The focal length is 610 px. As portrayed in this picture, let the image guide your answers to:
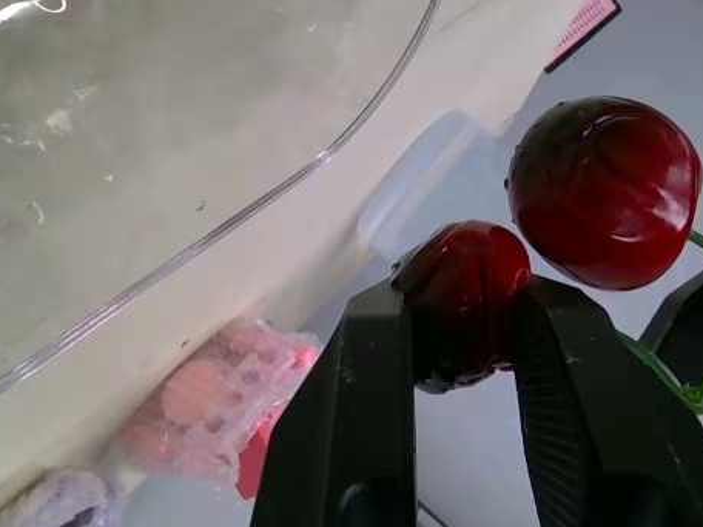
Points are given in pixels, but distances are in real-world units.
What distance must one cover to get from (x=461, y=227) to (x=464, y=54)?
413mm

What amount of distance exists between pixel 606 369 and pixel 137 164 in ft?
0.67

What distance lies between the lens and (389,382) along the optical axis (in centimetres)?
7.0

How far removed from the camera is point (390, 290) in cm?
9.5

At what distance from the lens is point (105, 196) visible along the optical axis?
9.08 inches

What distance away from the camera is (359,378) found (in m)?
0.07

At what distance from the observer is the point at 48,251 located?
0.23 metres

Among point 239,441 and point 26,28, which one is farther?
point 239,441

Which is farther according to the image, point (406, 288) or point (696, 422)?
point (406, 288)

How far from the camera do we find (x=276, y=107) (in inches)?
11.21

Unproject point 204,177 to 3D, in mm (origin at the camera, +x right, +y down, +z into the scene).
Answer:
(-65, -38, 276)

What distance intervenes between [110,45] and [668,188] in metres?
0.16

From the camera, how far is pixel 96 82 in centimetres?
18.7

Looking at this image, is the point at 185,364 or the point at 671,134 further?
the point at 185,364

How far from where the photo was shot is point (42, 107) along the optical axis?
0.18m

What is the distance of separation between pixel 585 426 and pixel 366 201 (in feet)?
1.59

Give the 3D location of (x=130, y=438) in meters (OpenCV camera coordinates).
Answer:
(-0.153, 0.121, 0.435)

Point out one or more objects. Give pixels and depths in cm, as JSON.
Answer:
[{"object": "free cherry", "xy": [605, 188], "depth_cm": 8.3}, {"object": "darker cherry", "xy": [464, 298], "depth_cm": 8.8}]
